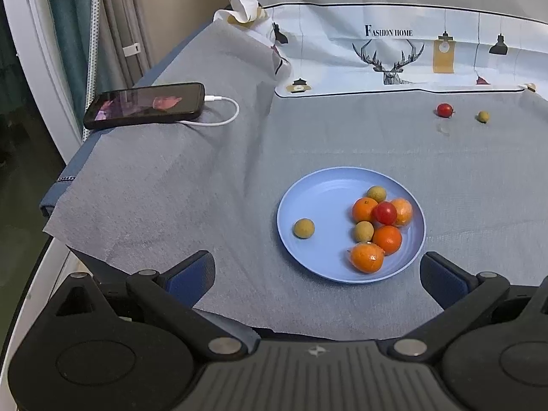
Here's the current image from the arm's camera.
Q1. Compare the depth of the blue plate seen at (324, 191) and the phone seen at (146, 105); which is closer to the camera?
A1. the phone

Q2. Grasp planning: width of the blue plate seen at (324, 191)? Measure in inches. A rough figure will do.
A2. about 8 in

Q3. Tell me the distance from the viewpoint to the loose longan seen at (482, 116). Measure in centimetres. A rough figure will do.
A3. about 62 cm

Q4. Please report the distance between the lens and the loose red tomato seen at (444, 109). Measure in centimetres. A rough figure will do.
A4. about 63 cm

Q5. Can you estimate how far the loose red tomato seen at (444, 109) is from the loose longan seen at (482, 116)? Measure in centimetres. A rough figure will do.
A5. about 9 cm

